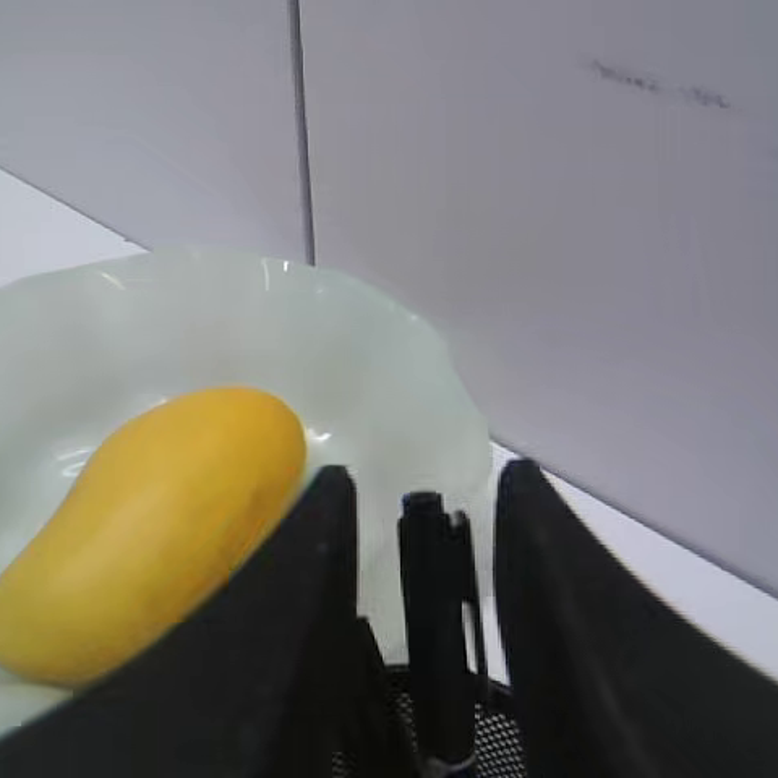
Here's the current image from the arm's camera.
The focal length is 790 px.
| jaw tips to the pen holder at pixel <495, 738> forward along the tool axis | 5.4 cm |
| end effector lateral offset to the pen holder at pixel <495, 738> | right by 1.8 cm |
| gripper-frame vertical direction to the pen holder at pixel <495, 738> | down |
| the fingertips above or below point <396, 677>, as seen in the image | above |
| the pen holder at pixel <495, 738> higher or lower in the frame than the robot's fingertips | lower |
